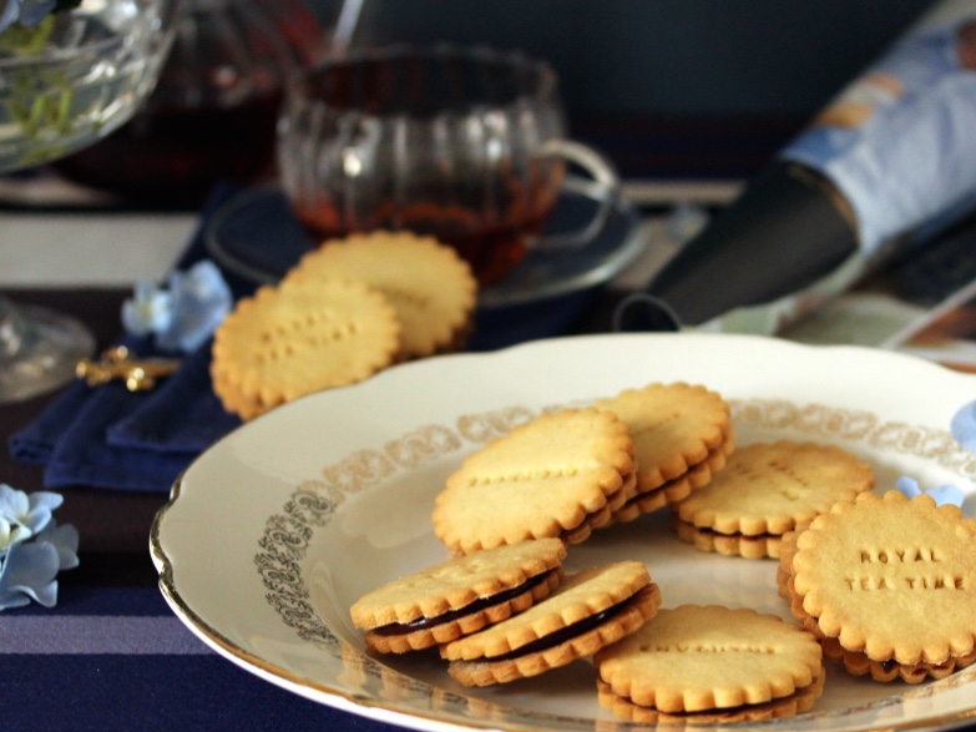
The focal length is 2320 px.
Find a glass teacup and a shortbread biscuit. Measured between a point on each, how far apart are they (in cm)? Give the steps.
Glass teacup: pixel (436, 150), depth ≈ 79.5 cm
Shortbread biscuit: pixel (711, 660), depth ≈ 55.3 cm
Offset across the image ≈ 16.7 cm
Depth offset = 79.5 - 55.3 = 24.2 cm
Straight-line distance = √(offset across the image² + depth offset²) = √(16.7² + 24.2²) = 29.4 cm
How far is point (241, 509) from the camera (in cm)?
61.2
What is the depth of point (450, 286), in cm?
74.7
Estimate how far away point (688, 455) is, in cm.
62.7
